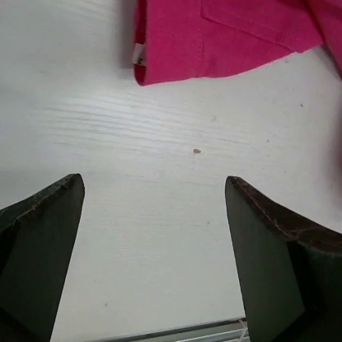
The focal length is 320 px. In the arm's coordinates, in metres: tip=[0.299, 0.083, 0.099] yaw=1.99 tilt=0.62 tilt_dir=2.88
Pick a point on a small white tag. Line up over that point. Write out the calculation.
Small white tag: pixel (139, 54)
Spot straight below the gripper: (107, 127)
Gap right in the image ≈ 0.017 m
Gap up in the image ≈ 0.048 m
Image right, in the arm's axes = (cos(yaw), sin(yaw)) = (cos(1.99), sin(1.99)) = (-0.407, 0.913)
Image up, in the arm's axes = (-sin(yaw), cos(yaw)) = (-0.913, -0.407)
Move = gap right × image right + gap up × image up = 0.017 × (-0.407, 0.913) + 0.048 × (-0.913, -0.407) = (-0.051, -0.004) m
Target = tip + move = (0.299, 0.083) + (-0.051, -0.004) = (0.248, 0.079) m
Length of the move = √((-0.051)² + (-0.004)²) = 0.051 m
Already lined up (within 0.02 m)? 0.051 ≥ 0.02, so no
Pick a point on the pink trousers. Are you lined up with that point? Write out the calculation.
Pink trousers: pixel (236, 12)
Spot straight below the gripper: (107, 127)
Gap right in the image ≈ 0.081 m
Gap up in the image ≈ 0.071 m
Image right, in the arm's axes = (cos(yaw), sin(yaw)) = (cos(1.99), sin(1.99)) = (-0.407, 0.913)
Image up, in the arm's axes = (-sin(yaw), cos(yaw)) = (-0.913, -0.407)
Move = gap right × image right + gap up × image up = 0.081 × (-0.407, 0.913) + 0.071 × (-0.913, -0.407) = (-0.098, 0.045) m
Target = tip + move = (0.299, 0.083) + (-0.098, 0.045) = (0.201, 0.128) m
Length of the move = √((-0.098)² + 0.045²) = 0.108 m
Lined up (within 0.02 m)? 0.108 ≥ 0.02, so no
